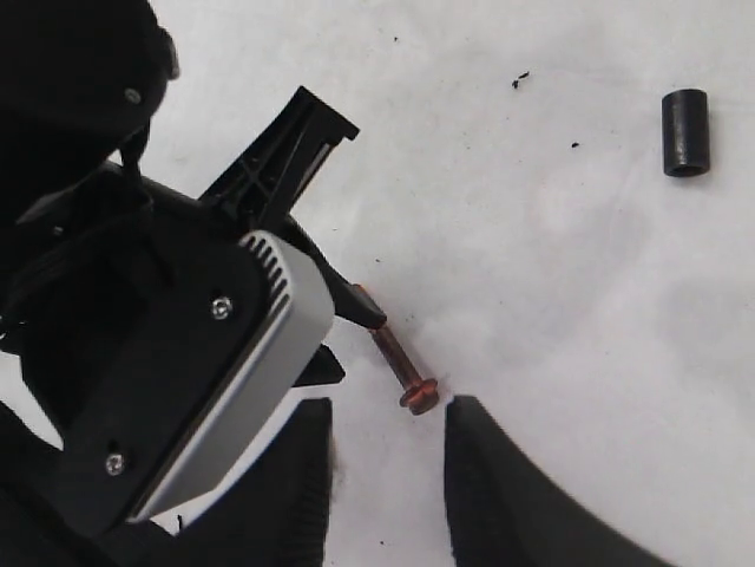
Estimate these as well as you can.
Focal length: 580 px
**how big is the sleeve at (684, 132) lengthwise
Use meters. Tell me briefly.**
Taking its longest dimension, the sleeve at (684, 132) measures about 0.035 meters.

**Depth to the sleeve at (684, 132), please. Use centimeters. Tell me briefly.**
In this image, the depth of the sleeve at (684, 132) is roughly 23.3 centimeters.

